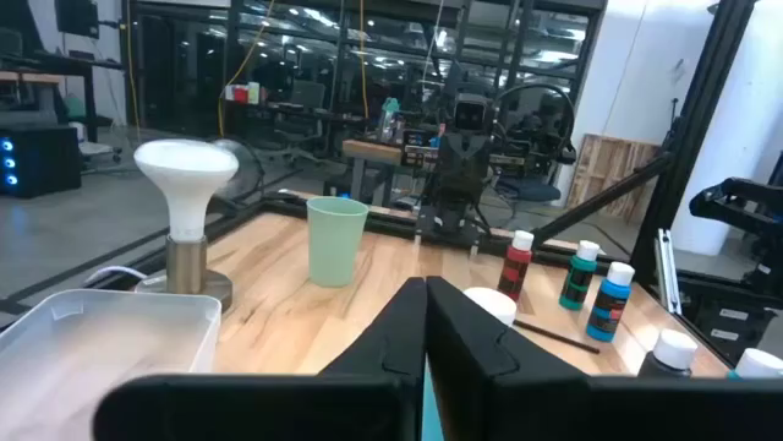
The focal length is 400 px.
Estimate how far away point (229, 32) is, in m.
4.358
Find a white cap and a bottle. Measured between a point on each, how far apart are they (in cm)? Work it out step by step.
White cap: pixel (493, 300), depth ≈ 20.3 cm
Bottle: pixel (613, 295), depth ≈ 48.8 cm
Gap across the image ≈ 22.6 cm
Depth gap = 48.8 − 20.3 = 28.5 cm
Distance = √(gap across the image² + depth gap²) = √(22.6² + 28.5²) = 36.4 cm
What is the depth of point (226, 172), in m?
0.394
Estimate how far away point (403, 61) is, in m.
4.237
